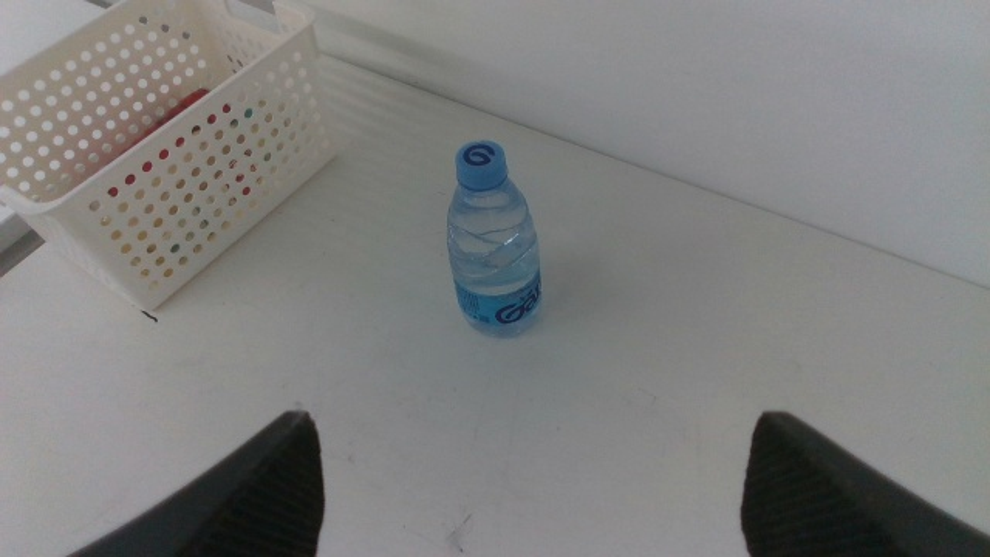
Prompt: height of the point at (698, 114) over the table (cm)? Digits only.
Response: 6.5

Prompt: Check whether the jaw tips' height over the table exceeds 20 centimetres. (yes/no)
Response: yes

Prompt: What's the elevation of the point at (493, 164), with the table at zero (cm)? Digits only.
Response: 17.0

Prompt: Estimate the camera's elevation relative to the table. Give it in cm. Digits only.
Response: 46.0

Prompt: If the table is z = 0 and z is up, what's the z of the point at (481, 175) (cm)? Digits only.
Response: 16.3

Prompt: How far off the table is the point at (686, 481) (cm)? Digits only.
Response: 0.0

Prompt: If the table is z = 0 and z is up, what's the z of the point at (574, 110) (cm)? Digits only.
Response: 2.2

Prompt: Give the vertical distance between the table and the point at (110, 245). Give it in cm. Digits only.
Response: 8.7

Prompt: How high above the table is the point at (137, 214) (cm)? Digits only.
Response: 9.6

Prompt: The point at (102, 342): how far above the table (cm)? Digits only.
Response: 0.0

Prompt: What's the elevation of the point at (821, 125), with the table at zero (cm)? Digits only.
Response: 9.4

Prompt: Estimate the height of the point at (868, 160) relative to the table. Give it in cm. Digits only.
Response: 7.7

